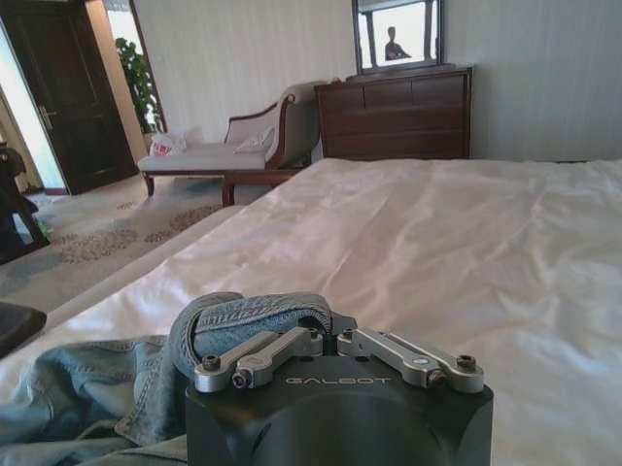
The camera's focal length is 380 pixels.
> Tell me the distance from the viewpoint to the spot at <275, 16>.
The distance between the lens and the spot at <275, 16> is 11.3 feet.
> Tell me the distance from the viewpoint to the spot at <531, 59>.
The distance between the lens and the spot at <531, 59> is 9.2 feet.
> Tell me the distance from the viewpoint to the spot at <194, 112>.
The distance between the lens and the spot at <194, 112> is 13.8 feet.
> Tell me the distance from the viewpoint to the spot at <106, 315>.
The distance between the lens and the spot at <106, 315> is 2.4 feet.
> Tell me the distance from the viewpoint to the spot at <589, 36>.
The distance between the lens and the spot at <589, 36> is 8.6 feet.
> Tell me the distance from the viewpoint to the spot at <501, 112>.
The distance between the lens and the spot at <501, 112> is 9.9 feet.
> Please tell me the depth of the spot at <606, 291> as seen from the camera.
The camera's distance to the spot at <606, 291> comes out to 1.9 feet.
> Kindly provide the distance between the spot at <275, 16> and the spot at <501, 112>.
distance from the spot at <275, 16> to the spot at <501, 112> is roughly 7.0 feet
